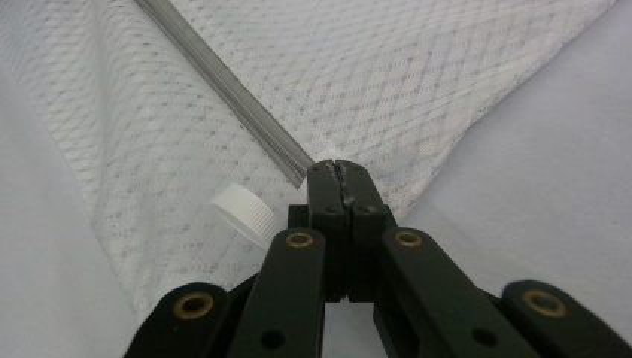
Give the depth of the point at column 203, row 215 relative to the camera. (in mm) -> Approximately 98 millimeters.
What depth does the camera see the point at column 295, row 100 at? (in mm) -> Approximately 129 millimeters.
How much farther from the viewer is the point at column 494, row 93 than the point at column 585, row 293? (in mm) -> Approximately 31 millimeters.
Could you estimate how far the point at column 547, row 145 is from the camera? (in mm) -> Approximately 113 millimeters.
